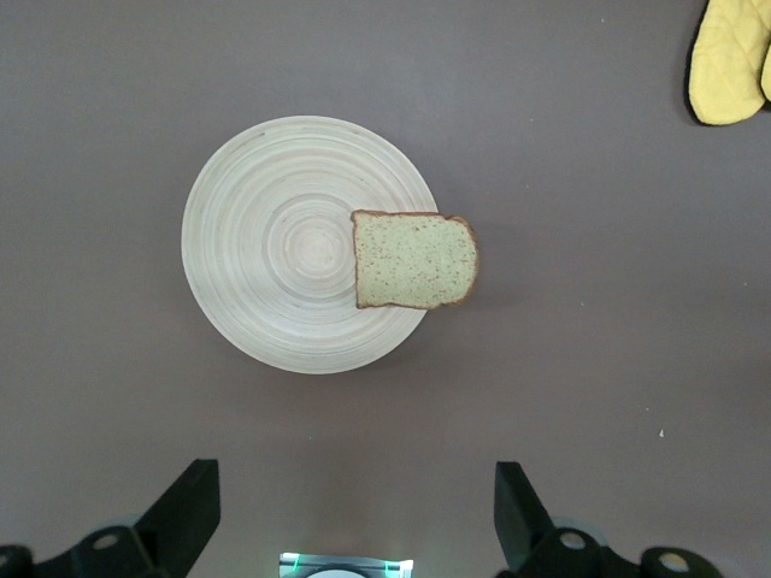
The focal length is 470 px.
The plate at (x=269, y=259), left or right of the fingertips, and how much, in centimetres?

Just about 13.4cm to the left.

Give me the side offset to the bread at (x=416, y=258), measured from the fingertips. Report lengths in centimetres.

That's 4.0cm to the right.

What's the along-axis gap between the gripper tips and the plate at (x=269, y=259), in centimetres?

Roughly 40.1cm ahead of the tips.

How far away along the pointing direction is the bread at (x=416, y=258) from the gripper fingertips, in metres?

0.365m from the fingertips.

